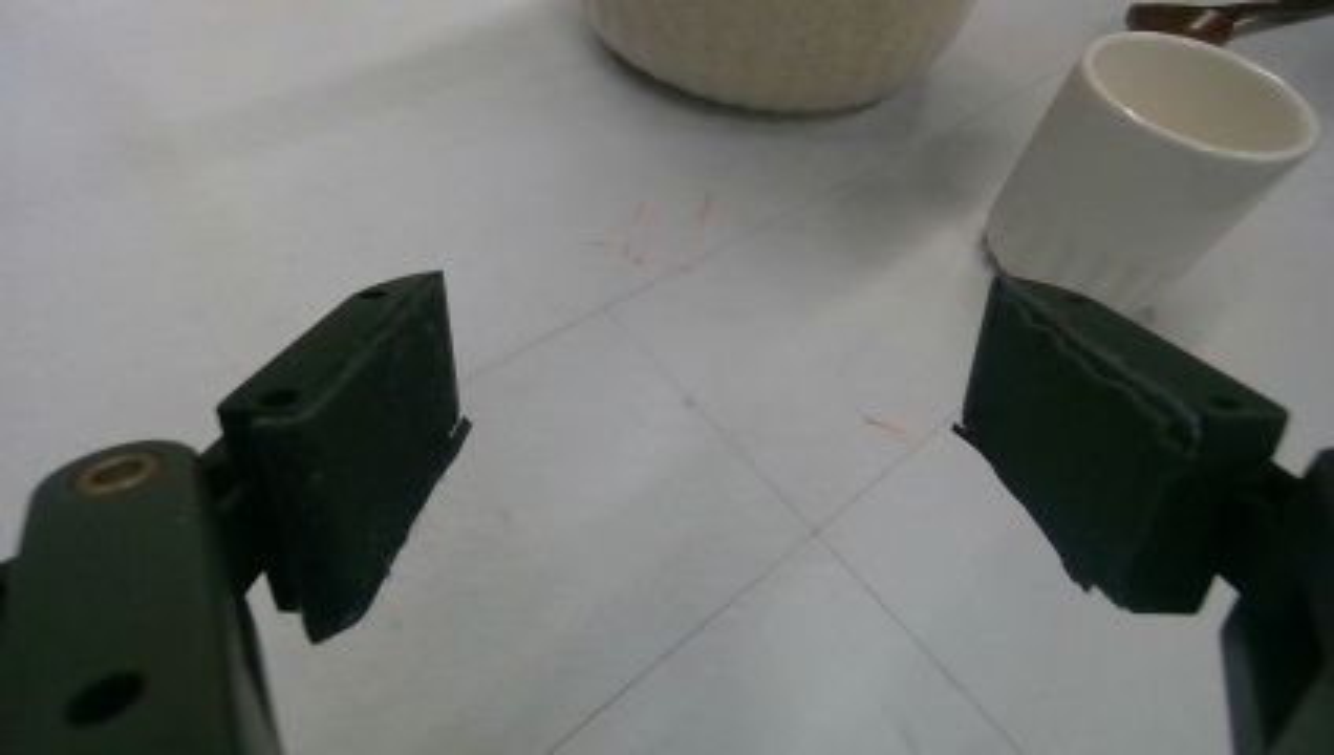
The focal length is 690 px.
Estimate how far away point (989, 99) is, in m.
0.309
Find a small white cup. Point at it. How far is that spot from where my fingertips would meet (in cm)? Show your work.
Where the fingertips would meet: pixel (697, 348), depth: about 10.8 cm
Small white cup: pixel (1156, 212), depth: about 19.2 cm
Ahead = object depth - fingertip depth = 19.2 - 10.8 = 8.4 cm
Right of the fingertips: about 13.4 cm
Down from the fingertips: about -4.2 cm
Distance = sqrt(ahead^2 + right^2 + down^2) = sqrt(8.4^2 + 13.4^2 + (-4.2)^2) = 16.4 cm
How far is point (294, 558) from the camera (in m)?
0.072
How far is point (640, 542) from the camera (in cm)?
17.1
